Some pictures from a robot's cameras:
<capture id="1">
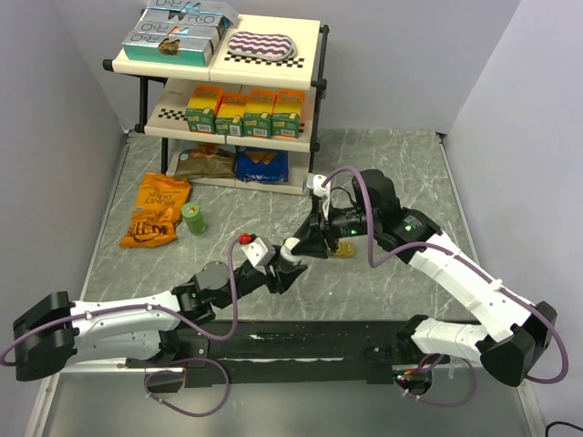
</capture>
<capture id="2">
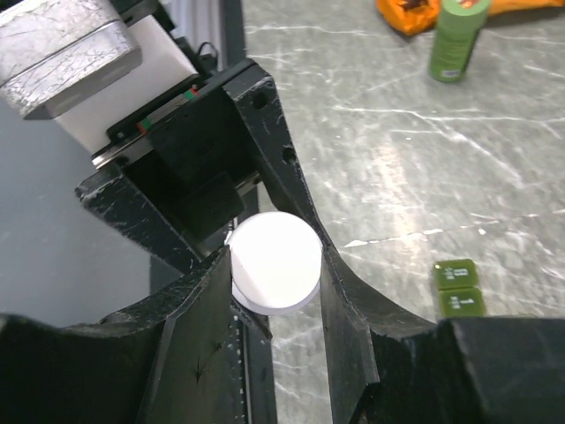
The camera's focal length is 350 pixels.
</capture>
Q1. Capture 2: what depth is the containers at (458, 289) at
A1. Approx. 34.9 cm.

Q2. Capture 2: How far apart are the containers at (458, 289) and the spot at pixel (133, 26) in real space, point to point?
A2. Approx. 35.2 cm.

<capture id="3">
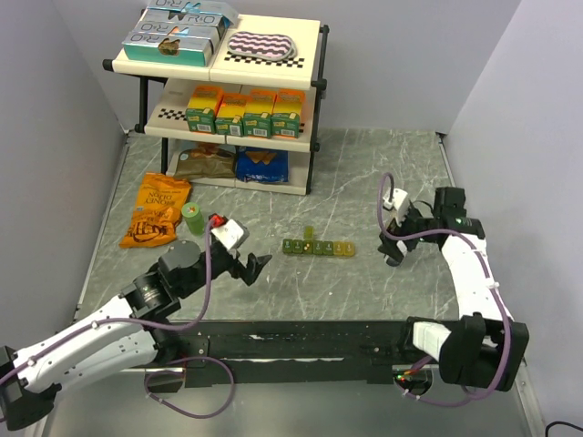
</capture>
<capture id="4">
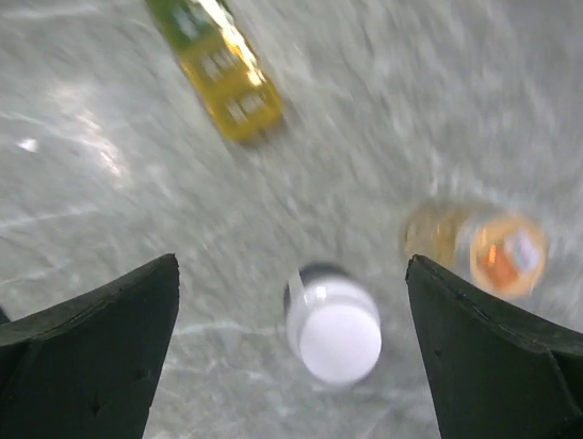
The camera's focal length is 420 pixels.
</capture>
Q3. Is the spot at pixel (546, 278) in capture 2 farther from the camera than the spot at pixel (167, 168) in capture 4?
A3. Yes.

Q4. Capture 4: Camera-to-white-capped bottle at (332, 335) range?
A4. Approx. 19.2 cm.

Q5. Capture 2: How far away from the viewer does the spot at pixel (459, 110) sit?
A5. Approx. 43.7 cm.

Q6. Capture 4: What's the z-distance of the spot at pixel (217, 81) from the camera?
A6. Approx. 24.6 cm.

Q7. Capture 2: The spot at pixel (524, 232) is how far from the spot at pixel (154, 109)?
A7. Approx. 39.3 cm.

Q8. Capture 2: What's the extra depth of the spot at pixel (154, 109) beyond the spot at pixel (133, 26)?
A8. Approx. 2.7 cm.

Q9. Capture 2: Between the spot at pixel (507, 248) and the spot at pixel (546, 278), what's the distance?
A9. Approx. 4.5 cm.

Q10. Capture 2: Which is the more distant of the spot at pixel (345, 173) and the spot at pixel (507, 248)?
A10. The spot at pixel (345, 173).

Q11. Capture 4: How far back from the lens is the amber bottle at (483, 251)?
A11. Approx. 18.7 cm.

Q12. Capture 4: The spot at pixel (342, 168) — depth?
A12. Approx. 27.7 cm.

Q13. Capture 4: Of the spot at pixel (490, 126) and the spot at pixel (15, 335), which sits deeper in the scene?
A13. The spot at pixel (490, 126).

